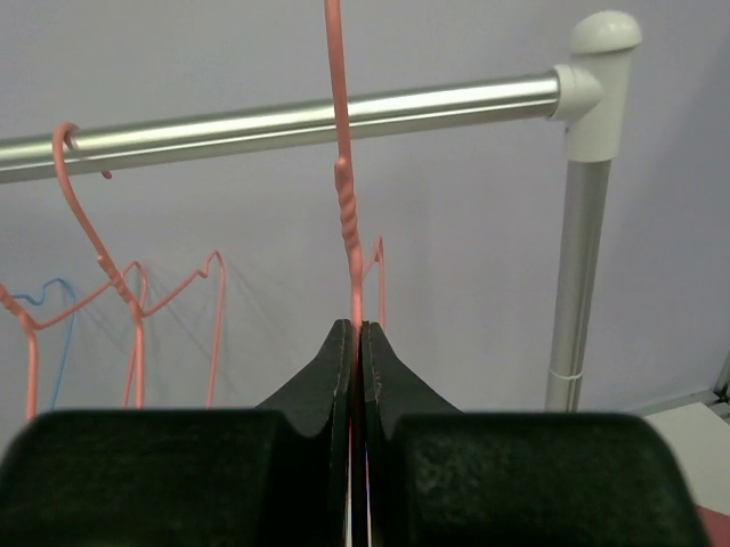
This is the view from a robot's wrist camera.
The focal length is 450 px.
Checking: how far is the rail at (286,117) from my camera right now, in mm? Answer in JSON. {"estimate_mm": 202}
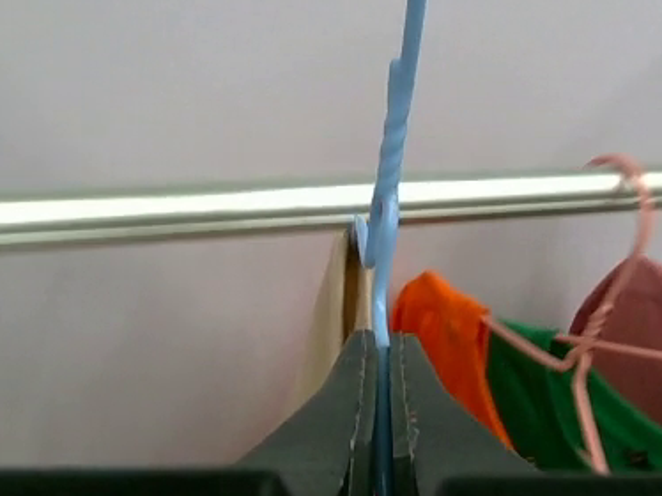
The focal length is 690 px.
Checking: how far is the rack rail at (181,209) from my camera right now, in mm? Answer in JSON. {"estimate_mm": 226}
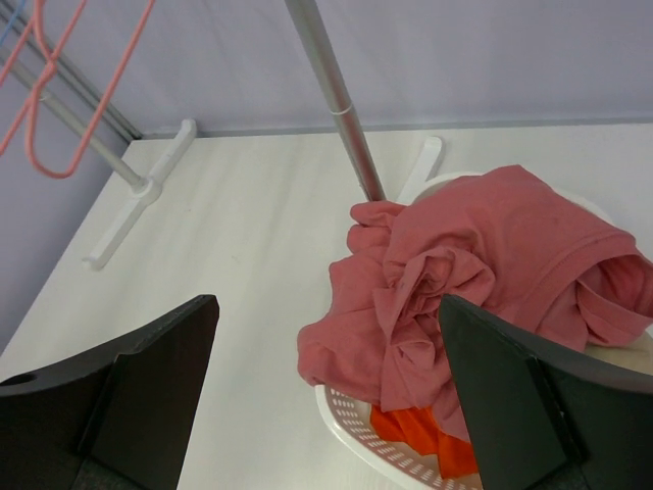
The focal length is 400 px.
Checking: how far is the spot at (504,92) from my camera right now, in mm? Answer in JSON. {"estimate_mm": 605}
